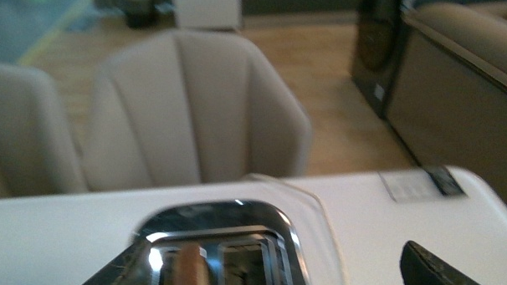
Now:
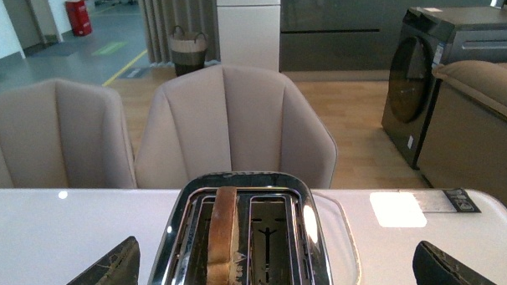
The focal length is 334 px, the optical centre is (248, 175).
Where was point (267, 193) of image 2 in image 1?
[240, 236]
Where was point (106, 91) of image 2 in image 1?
[34, 74]
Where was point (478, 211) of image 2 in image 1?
[464, 195]
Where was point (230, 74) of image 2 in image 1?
[185, 44]
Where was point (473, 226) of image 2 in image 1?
[460, 214]
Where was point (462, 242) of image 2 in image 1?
[448, 234]
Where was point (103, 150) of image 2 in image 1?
[41, 147]
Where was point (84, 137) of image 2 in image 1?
[15, 132]
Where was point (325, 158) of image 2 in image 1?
[298, 136]
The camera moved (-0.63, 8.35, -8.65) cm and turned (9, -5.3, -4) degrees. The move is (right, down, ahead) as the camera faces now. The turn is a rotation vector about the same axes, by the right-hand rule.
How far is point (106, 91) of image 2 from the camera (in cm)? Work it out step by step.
Match in image 1: (34, 74)
Lens distortion: small
Without the rotation = (34, 74) rotated by (-9, 5.3, 4) degrees = (87, 120)
Disparity in y = 120 − 91 = 29 px
Pixels from centre = 120 − 175 = -55 px
Depth = (focal length × move down − pixels from centre × move ahead) ÷ disparity = (334 × 8.35 − (-55) × (-8.65)) ÷ 29 = (2788.9 − 475.75) ÷ 29 = 2313.15 ÷ 29 = 79.8 cm
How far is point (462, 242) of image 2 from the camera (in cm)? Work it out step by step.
Match in image 1: (448, 234)
Lens distortion: small
Without the rotation = (448, 234) rotated by (-9, 5.3, 4) degrees = (496, 313)
Disparity in y = 313 − 242 = 71 px
Pixels from centre = 313 − 175 = 138 px
Depth = (focal length × move down − pixels from centre × move ahead) ÷ disparity = (334 × 8.35 − 138 × (-8.65)) ÷ 71 = (2788.9 − (-1193.7)) ÷ 71 = 3982.6 ÷ 71 = 56.1 cm
